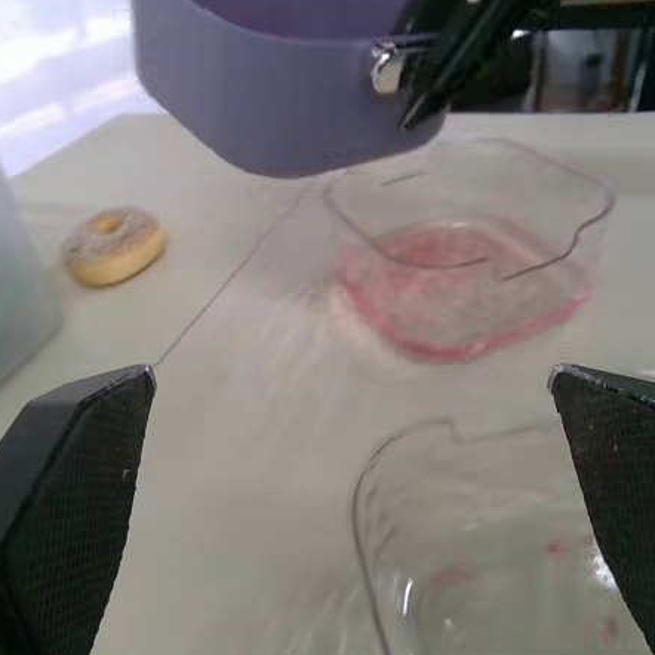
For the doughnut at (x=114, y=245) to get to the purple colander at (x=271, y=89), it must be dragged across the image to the right.
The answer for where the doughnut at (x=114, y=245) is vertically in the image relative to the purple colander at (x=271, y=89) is down.
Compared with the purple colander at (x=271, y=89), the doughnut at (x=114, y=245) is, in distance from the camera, farther.
